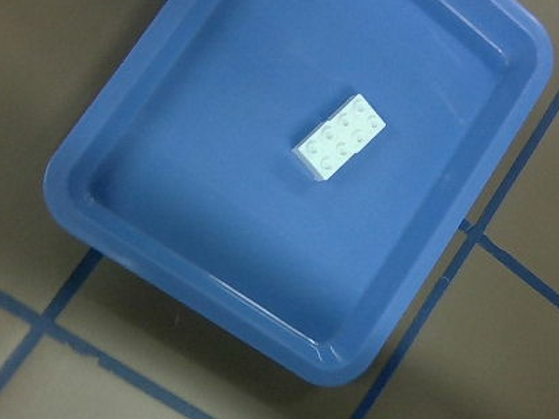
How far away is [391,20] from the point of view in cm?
48.6

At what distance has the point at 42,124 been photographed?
0.426m

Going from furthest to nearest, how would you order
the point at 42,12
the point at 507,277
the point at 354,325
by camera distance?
1. the point at 507,277
2. the point at 354,325
3. the point at 42,12

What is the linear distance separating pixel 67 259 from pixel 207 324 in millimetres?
107

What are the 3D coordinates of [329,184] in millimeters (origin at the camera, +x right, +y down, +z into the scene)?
(39, -19, 476)

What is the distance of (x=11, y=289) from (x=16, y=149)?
93 mm

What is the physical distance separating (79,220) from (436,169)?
10.74 inches

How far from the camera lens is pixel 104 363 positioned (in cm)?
44.0

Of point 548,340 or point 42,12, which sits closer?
point 42,12

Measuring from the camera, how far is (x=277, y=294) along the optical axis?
1.535ft

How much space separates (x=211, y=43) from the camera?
1.479ft

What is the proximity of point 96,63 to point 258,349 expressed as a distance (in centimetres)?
22.7

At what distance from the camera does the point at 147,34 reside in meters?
0.411

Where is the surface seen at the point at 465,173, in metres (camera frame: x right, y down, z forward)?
(0.145, -0.028, 0.480)

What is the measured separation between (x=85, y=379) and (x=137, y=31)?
0.803 ft

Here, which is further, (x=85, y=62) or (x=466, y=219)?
(x=466, y=219)

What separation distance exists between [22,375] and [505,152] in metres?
0.388

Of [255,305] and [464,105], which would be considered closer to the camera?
[255,305]

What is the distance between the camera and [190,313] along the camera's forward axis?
45.4 cm

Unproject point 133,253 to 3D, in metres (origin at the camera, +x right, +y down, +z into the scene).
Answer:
(-0.096, 0.029, 0.414)

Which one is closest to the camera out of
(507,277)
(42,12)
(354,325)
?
(42,12)

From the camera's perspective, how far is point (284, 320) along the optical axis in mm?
469

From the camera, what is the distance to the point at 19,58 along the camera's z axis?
0.422m
